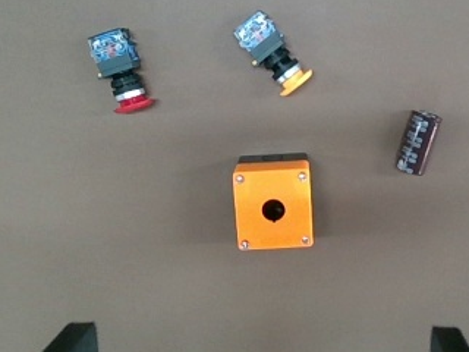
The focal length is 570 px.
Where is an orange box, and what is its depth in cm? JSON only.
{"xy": [271, 182], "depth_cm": 53.0}
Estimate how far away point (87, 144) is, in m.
0.579
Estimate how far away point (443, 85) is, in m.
0.574
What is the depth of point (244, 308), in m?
0.624
